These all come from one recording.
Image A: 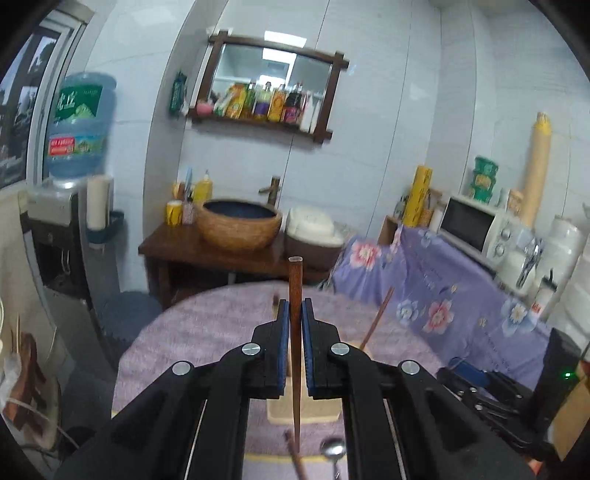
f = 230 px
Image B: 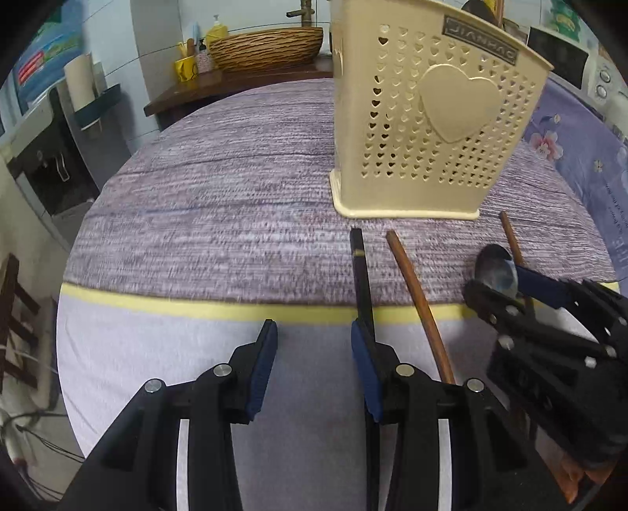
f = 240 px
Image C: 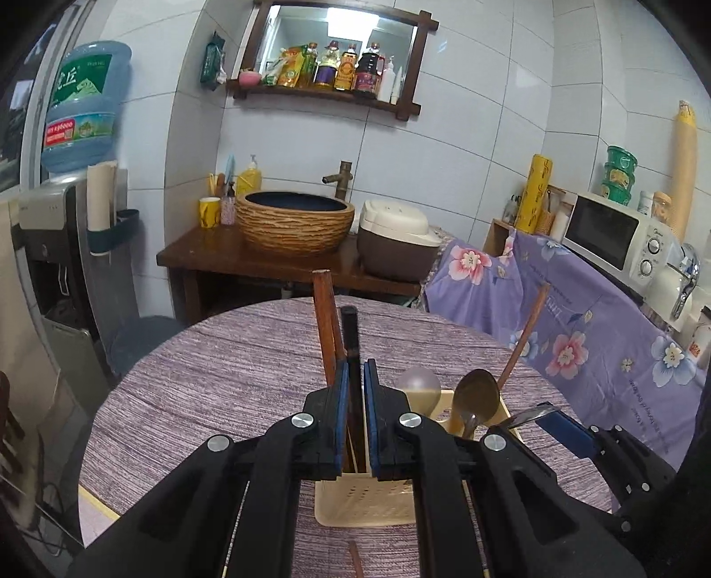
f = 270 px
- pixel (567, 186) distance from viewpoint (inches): 34.3
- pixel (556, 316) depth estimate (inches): 29.0
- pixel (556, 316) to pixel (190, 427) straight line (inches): 39.4
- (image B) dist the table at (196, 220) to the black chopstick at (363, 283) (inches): 5.4
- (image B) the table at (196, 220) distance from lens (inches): 7.0
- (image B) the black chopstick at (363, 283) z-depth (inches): 5.7
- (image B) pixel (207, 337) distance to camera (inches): 5.0
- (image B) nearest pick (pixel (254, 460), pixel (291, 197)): pixel (254, 460)
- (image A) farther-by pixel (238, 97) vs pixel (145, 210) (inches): 5.4
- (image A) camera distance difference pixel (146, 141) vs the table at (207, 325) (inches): 6.2
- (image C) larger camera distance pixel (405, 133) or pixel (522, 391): pixel (405, 133)
